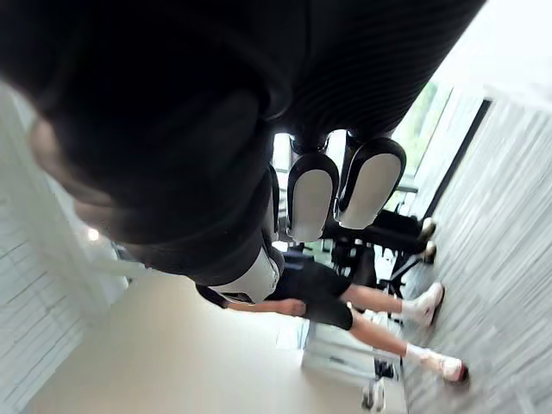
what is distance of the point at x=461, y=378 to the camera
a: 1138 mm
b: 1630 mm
a: 1138 mm
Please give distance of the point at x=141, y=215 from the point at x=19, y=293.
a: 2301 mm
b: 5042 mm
a: 2301 mm
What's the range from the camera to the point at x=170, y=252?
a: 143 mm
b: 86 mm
b: 86 mm
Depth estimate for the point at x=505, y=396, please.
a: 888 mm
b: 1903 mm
a: 888 mm
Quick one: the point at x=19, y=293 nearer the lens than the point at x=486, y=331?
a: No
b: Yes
a: No
